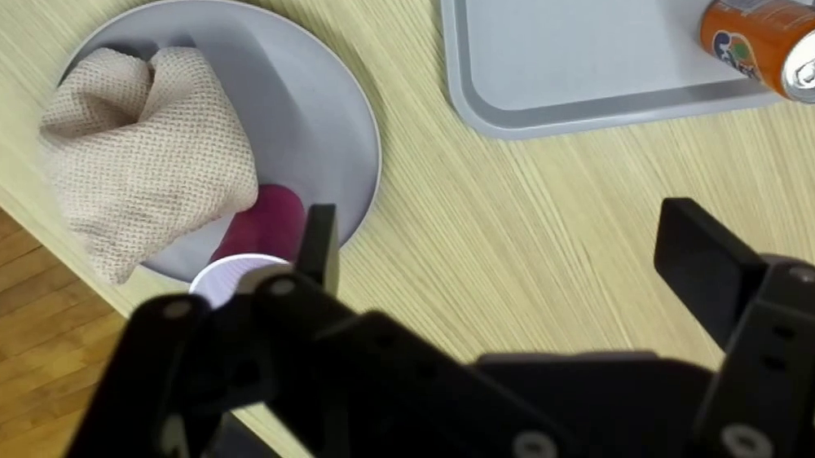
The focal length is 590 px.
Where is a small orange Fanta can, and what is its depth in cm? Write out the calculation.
Position in the image: (785, 44)
Edge pixels: (769, 88), (798, 2)
Apparent size = sqrt((798 - 769)^2 + (88 - 2)^2) = 91 px
Physical size ≈ 6.0 cm
Depth = focal length * physical size / apparent size = 590 * 6.0 / 91 = 38.9 cm
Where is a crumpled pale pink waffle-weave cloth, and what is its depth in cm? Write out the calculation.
Position in the image: (149, 165)
Edge pixels: (87, 58), (190, 232)
Apparent size = sqrt((190 - 87)^2 + (232 - 58)^2) = 202 px
Physical size ≈ 14.7 cm
Depth = focal length * physical size / apparent size = 590 * 14.7 / 202 = 42.9 cm
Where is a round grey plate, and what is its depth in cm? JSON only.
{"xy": [331, 124], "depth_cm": 48.7}
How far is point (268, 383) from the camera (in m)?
0.11
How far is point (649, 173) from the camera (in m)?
0.52
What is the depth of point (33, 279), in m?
1.43
